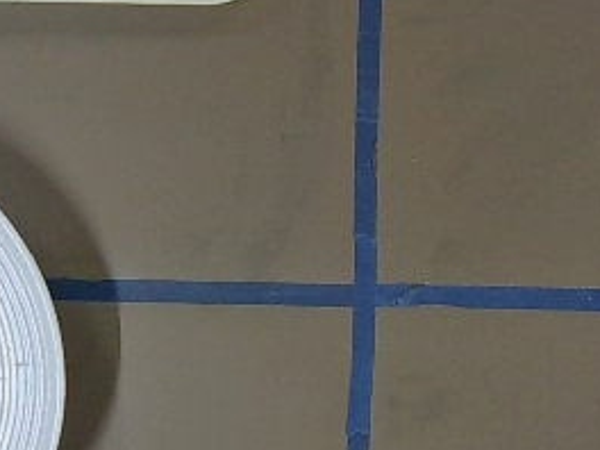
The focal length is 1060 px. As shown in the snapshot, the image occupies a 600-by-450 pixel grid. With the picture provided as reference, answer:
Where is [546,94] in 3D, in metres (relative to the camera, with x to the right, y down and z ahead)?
(0.107, -0.057, 0.458)

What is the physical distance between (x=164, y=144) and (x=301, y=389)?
4.87 inches

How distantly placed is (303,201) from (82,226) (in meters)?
0.10

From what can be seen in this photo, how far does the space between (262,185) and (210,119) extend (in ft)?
0.12

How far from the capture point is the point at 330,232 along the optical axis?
464 mm

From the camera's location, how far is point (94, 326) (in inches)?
18.47

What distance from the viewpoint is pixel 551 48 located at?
1.499 ft

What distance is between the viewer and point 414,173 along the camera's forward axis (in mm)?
462

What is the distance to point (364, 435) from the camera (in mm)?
471

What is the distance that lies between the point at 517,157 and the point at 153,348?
0.18m

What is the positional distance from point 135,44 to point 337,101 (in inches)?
3.54

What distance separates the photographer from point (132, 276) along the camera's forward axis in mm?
467

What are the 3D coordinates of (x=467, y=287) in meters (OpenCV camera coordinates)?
(0.074, 0.028, 0.465)

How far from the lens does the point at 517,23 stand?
17.96 inches

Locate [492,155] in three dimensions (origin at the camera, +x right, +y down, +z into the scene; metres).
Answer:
(0.084, -0.030, 0.461)

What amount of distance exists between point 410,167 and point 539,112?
0.201 feet

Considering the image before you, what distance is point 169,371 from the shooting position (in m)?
0.47

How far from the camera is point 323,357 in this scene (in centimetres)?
46.9
